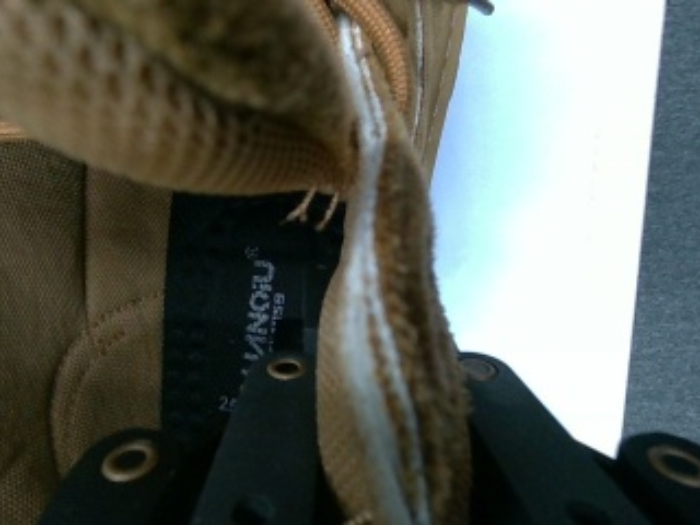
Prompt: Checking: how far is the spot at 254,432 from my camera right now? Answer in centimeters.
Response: 6.4 centimeters

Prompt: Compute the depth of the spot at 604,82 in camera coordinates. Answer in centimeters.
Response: 25.7 centimeters

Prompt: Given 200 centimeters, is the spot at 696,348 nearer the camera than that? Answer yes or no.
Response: Yes

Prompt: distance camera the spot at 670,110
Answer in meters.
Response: 0.818 meters

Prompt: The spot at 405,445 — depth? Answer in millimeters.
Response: 60 millimeters

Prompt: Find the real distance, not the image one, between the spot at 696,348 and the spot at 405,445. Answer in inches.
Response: 39.4 inches

